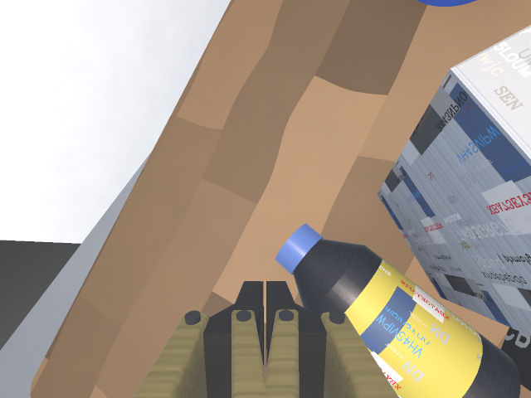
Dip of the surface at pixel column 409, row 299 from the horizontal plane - 42°
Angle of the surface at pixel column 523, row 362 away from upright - 0°
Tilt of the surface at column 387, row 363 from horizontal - 24°
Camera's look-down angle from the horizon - 69°
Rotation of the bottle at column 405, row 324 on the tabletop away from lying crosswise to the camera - 41°
